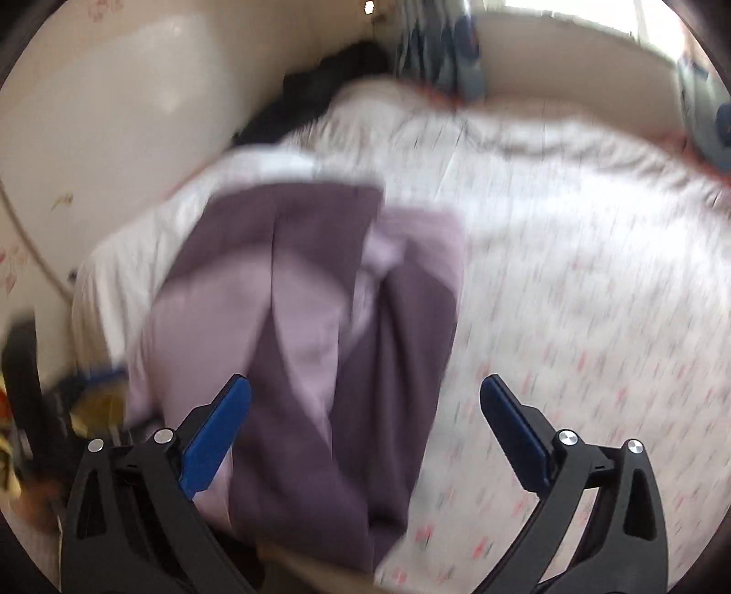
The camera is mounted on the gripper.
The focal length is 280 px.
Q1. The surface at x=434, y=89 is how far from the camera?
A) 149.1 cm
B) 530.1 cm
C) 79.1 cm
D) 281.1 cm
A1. C

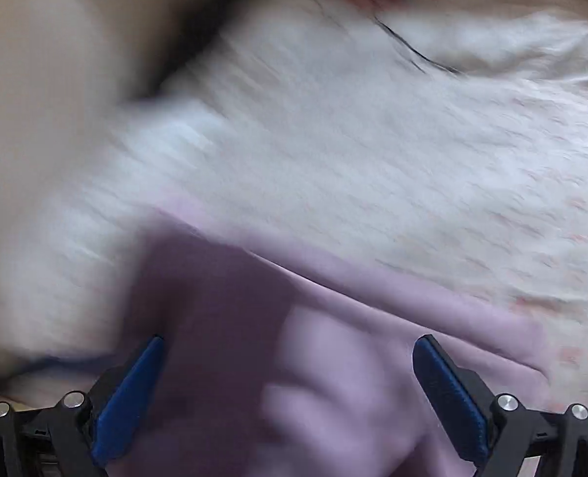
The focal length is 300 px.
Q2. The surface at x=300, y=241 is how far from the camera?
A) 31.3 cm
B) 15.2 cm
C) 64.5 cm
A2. A

